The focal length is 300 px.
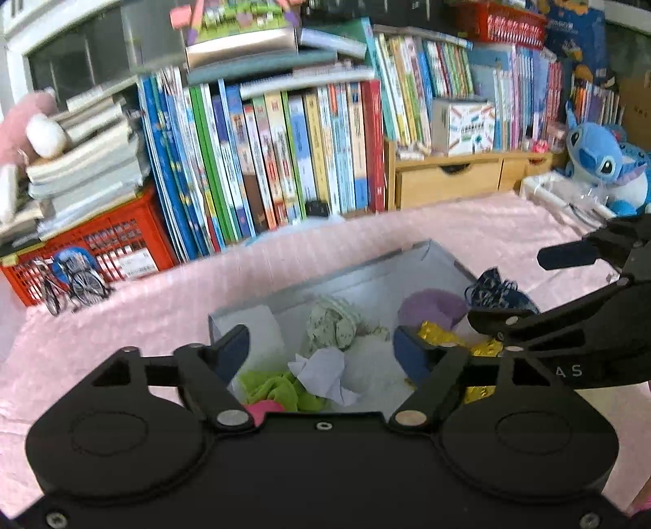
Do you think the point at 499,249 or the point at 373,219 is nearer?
the point at 499,249

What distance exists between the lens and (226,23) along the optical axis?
0.34 m

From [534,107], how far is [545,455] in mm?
727

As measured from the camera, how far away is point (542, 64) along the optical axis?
0.43m

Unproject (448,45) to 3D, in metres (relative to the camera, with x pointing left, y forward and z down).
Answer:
(-0.227, 0.419, -0.384)

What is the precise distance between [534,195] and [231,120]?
56.8 cm

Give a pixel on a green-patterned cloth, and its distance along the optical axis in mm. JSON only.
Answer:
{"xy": [332, 324], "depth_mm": 263}

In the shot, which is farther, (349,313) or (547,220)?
(547,220)

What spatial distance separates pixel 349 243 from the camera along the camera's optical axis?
0.45 metres

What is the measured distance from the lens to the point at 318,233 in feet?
1.58

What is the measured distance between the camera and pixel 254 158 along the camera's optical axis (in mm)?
430

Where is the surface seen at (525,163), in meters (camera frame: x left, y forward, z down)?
(-0.426, 0.519, -0.197)

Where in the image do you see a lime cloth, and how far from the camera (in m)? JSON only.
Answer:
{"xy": [273, 389], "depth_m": 0.217}

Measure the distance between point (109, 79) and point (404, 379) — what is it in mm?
790

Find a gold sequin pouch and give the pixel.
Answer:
(444, 338)

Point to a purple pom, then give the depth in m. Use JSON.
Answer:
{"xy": [431, 307], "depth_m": 0.291}

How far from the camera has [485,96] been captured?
46.5 cm

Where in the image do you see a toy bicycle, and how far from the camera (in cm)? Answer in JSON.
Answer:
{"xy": [69, 285], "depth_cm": 36.6}

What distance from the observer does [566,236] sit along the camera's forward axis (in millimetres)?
411

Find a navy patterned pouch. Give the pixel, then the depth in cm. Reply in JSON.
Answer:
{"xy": [496, 291], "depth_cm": 25.0}

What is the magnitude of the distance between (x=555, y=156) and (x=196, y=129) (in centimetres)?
72.5

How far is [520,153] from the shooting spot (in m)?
0.51

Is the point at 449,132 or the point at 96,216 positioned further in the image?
the point at 449,132
